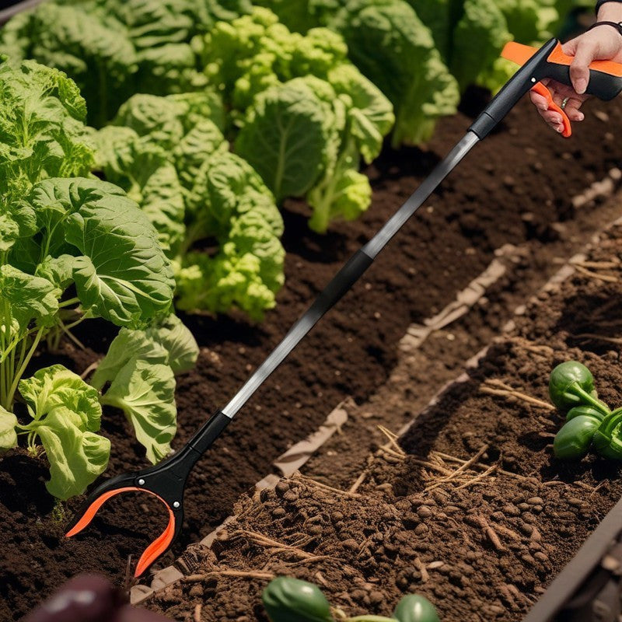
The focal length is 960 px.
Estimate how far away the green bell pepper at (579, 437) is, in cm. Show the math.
Endpoints: (584, 415), (565, 460)
Physical size: about 16.6 cm
Size in pixels = sqrt((584 - 565)^2 + (460 - 415)^2) = 49 px
Distance from the camera = focal length * physical size / size in pixels = 960 * 16.6 / 49 = 325.2 cm
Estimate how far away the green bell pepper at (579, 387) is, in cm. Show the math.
Endpoints: (552, 370), (610, 412)
Physical size: about 26.0 cm
Size in pixels = sqrt((610 - 552)^2 + (412 - 370)^2) = 72 px
Distance from the camera = focal length * physical size / size in pixels = 960 * 26.0 / 72 = 346.7 cm
